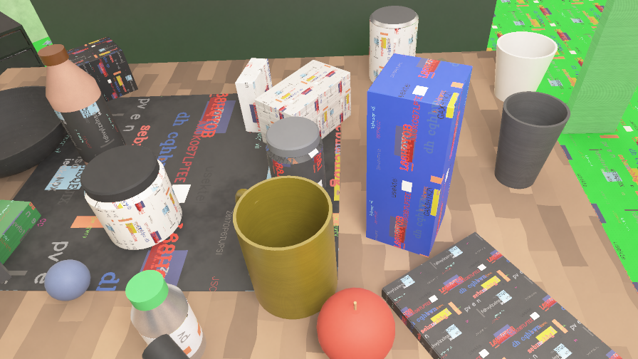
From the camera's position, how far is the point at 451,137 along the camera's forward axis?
1.272ft

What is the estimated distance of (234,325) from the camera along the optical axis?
17.41 inches

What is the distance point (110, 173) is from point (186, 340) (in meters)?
0.202

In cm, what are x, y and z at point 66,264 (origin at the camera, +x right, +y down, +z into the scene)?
(-26.2, 8.8, 45.9)

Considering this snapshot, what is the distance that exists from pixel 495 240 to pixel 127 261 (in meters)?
0.419

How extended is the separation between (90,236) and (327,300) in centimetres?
32.3

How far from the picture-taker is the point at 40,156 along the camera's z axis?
23.92 inches

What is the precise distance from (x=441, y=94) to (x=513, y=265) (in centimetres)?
20.7

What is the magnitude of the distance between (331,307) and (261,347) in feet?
0.302

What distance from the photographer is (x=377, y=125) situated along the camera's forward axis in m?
0.393

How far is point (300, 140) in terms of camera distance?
0.494 meters

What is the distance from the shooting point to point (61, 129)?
622mm

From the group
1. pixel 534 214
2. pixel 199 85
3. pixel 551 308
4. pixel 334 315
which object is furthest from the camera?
pixel 199 85

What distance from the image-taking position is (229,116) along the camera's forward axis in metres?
0.702

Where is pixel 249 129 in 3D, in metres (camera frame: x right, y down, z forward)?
(-0.104, -0.075, 0.665)

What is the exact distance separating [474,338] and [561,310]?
9.0 cm

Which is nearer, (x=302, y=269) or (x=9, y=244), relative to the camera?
(x=302, y=269)

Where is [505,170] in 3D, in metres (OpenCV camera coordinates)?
(0.227, -0.011, 0.537)

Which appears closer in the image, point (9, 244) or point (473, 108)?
point (9, 244)

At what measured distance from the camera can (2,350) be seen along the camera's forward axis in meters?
0.441

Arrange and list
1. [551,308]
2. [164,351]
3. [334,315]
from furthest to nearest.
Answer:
[551,308] > [334,315] > [164,351]

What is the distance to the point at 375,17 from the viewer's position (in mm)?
674
